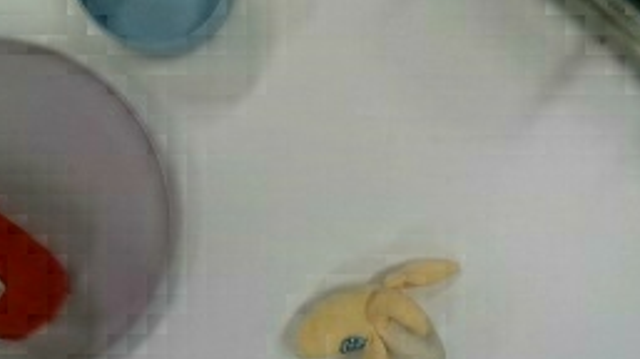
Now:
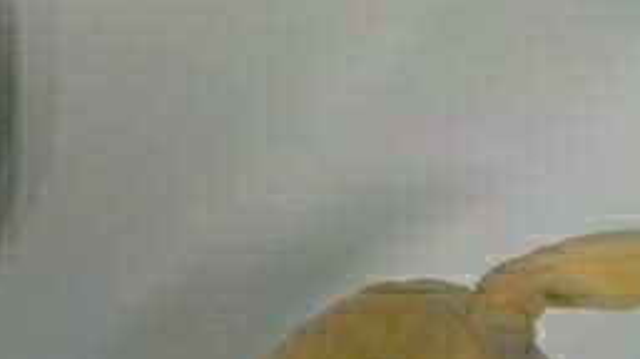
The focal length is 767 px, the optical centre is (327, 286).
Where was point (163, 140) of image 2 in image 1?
[238, 200]
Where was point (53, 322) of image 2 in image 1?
[192, 294]
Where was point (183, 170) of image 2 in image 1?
[249, 214]
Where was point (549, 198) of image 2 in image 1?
[427, 215]
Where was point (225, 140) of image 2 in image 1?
[269, 198]
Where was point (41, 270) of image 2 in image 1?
[184, 269]
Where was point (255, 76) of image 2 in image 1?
[281, 165]
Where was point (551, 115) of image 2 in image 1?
[425, 175]
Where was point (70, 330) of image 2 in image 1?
[201, 297]
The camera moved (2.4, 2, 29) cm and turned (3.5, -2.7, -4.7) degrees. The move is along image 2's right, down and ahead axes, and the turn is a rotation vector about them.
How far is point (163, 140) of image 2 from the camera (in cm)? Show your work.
Match in image 1: (238, 200)
Lens distortion: small
Corrected for the turn = (238, 200) rotated by (-3.5, 2.7, 4.7) degrees = (280, 242)
Disparity in x = 280 - 163 = 117 px
Pixels from centre = 280 - 327 = -47 px
Depth = (focal length * move right - pixels from centre * move ahead) / disparity = (767 * 2.4 - (-47) * 29) / 117 = (1840.8 - (-1363)) / 117 = 3203.8 / 117 = 27.4 cm
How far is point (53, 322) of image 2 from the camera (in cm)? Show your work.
Match in image 1: (192, 294)
Lens distortion: small
Corrected for the turn = (192, 294) rotated by (-3.5, 2.7, 4.7) degrees = (227, 331)
Disparity in x = 227 - 53 = 174 px
Pixels from centre = 227 - 327 = -100 px
Depth = (focal length * move right - pixels from centre * move ahead) / disparity = (767 * 2.4 - (-100) * 29) / 174 = (1840.8 - (-2900)) / 174 = 4740.8 / 174 = 27.2 cm
